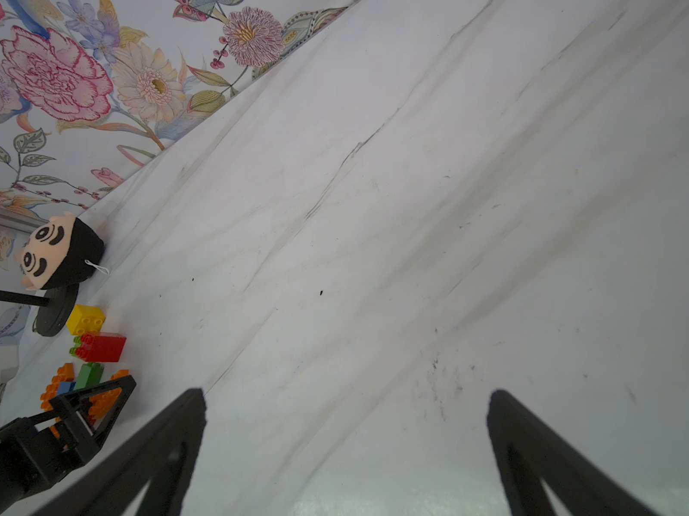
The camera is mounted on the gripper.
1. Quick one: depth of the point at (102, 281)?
Somewhere near 20 in.
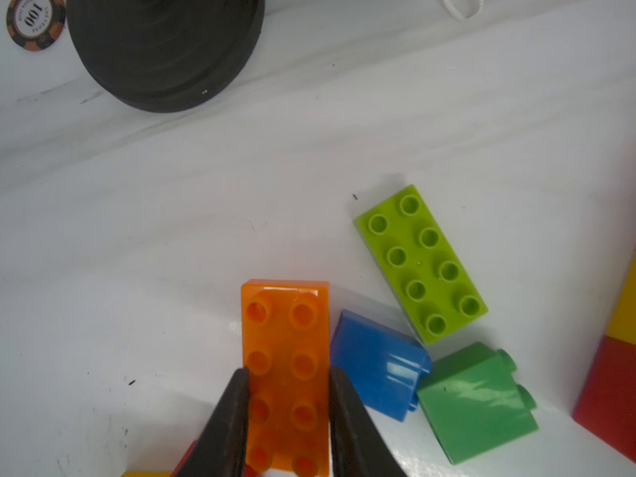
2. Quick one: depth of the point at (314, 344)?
Somewhere near 3 in.
